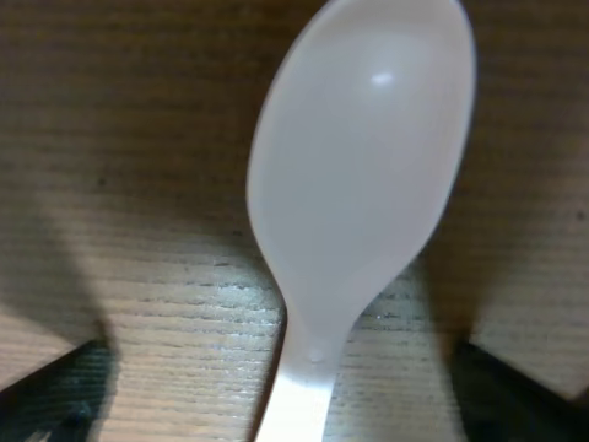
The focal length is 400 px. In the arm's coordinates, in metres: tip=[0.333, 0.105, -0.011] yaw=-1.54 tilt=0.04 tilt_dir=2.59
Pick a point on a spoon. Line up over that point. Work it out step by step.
Spoon: at (363, 127)
Where the gripper would land: (271, 363)
Gap right in the picture ≈ 0.014 m
Gap up in the picture ≈ 0.060 m
Picture right, in the arm's axes = (cos(yaw), sin(yaw)) = (cos(-1.54), sin(-1.54)) = (0.031, -1.000)
Picture up, in the arm's axes = (-sin(yaw), cos(yaw)) = (1.000, 0.031)
Move = gap right * picture right + gap up * picture up = 0.014 * (0.031, -1.000) + 0.060 * (1.000, 0.031) = (0.060, -0.012) m
Goal = tip + move = (0.333, 0.105) + (0.060, -0.012) = (0.393, 0.093) m
Distance to move = sqrt(0.060^2 + (-0.012)^2) = 0.061 m
Lined up already (within 0.02 m)? 0.061 >= 0.02, so no
